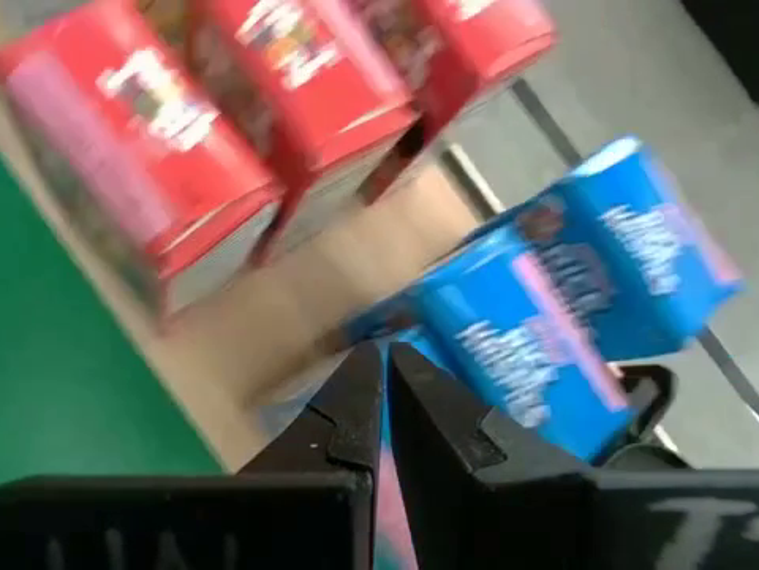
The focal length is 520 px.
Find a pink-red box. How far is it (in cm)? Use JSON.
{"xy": [163, 184], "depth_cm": 12.8}
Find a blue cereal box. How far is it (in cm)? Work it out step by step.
Location: (644, 276)
Edge pixels: (553, 186), (673, 351)
Span in pixels = sqrt((673 - 553)**2 + (351 - 186)**2) = 204 px
Real span ~ 7.1 cm
Depth = focal length * real span / span in pixels = 520 * 7.1 / 204 = 18.1 cm
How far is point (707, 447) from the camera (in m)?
1.561
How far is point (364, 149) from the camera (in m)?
0.161
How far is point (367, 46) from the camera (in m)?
0.158
